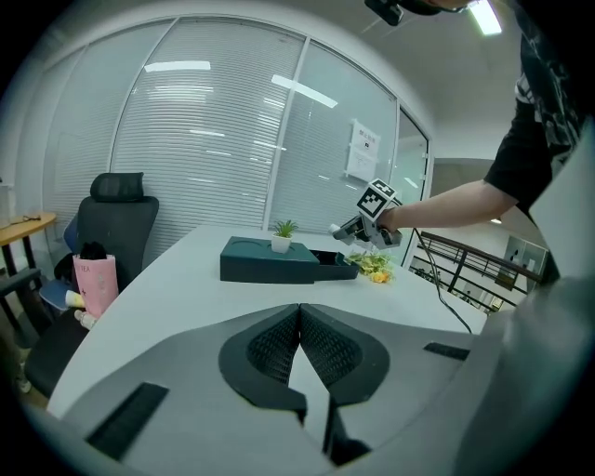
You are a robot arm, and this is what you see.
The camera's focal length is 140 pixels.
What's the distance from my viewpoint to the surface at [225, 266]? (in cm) 30.0 cm or so.
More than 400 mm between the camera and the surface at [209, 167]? Yep.
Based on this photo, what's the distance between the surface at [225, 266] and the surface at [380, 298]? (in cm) Just about 41.9 cm.
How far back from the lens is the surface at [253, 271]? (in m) Roughly 0.321 m.
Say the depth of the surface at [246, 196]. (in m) 0.826 m.
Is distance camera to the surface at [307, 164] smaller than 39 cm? Nope.
